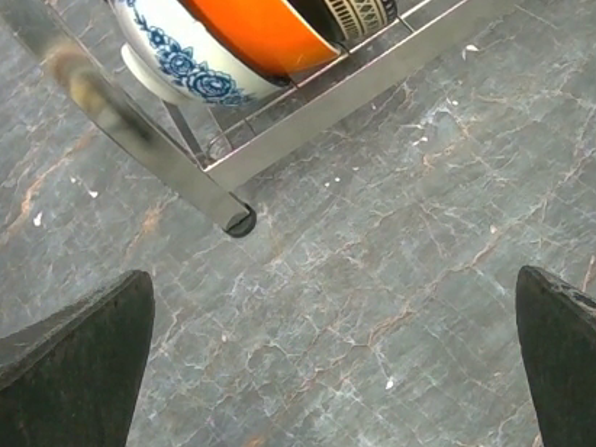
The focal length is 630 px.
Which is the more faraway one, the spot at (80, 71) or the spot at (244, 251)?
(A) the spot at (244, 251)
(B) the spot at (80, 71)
A
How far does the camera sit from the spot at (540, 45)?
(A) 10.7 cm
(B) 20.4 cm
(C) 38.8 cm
C
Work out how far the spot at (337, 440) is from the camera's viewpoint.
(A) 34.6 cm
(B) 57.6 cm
A
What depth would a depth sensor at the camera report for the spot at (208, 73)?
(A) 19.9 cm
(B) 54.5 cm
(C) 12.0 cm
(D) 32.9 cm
D
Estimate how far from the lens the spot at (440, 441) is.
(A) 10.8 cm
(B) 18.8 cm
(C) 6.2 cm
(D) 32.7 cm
D
